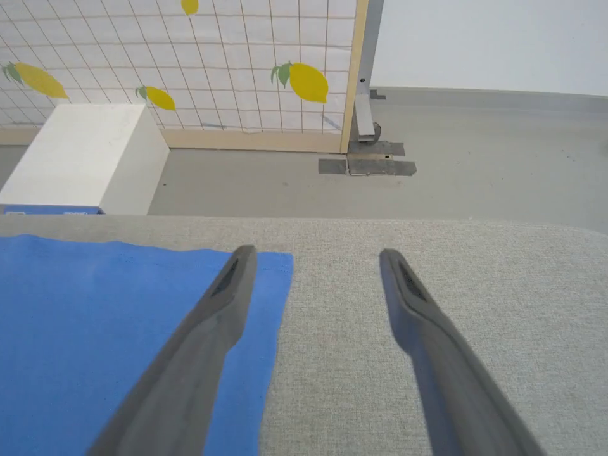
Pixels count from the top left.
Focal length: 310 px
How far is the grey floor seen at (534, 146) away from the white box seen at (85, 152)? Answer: Roughly 1105mm.
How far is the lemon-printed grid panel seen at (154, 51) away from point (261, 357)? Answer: Roughly 643mm.
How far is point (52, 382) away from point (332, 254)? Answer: Roughly 231mm.
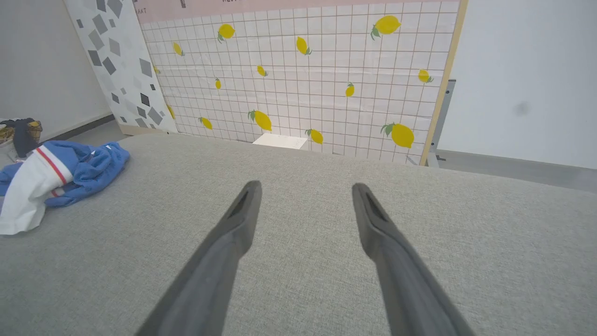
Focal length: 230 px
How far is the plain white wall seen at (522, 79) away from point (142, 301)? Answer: Roughly 1191mm.
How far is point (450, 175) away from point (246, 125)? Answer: Roughly 900mm.
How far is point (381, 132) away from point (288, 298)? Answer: Roughly 780mm.
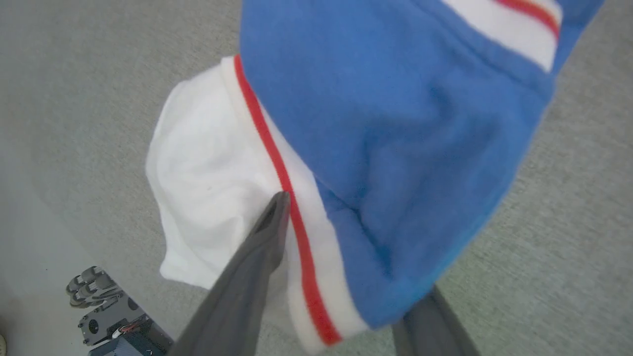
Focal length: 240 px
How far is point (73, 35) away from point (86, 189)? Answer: Roughly 114mm.
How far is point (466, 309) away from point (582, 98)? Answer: Roughly 100mm.
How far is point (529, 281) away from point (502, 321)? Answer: Roughly 19mm.
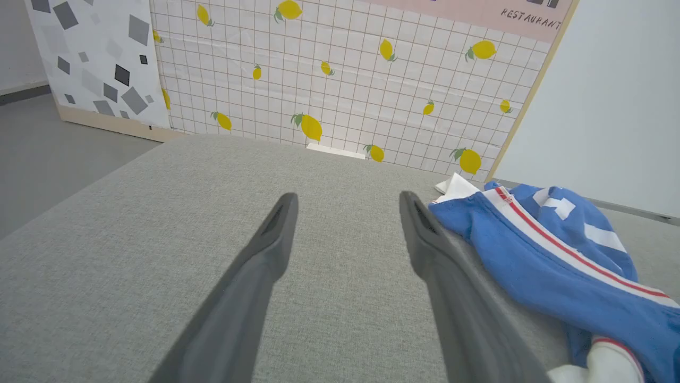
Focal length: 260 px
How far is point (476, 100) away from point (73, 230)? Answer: Roughly 968mm.
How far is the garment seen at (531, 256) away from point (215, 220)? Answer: Roughly 302mm.
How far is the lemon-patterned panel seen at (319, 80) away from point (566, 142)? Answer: Roughly 1044mm.
